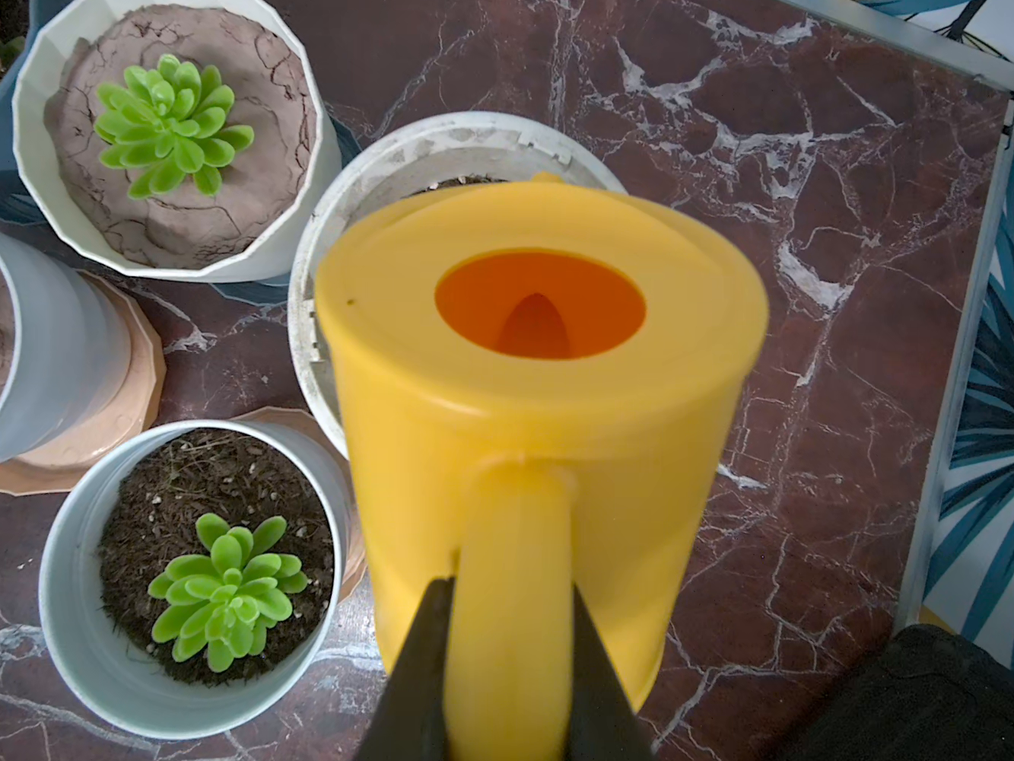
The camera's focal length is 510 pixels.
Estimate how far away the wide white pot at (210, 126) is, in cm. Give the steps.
Real size ≈ 14.1 cm
Edge pixels: (13, 114), (334, 135)
Size in the image = √((334 - 13)² + (135 - 114)²) = 322 px
Distance from the camera = focal length · real size / size in the image = 510 · 14.1 / 322 = 22.3 cm
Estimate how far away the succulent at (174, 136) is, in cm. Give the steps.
Real size ≈ 5.9 cm
Edge pixels: (171, 54), (176, 187)
Size in the image = √((176 - 171)² + (187 - 54)²) = 133 px
Distance from the camera = focal length · real size / size in the image = 510 · 5.9 / 133 = 22.6 cm
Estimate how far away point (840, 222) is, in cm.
40.0
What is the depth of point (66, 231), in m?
0.229
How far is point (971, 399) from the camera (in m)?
0.447
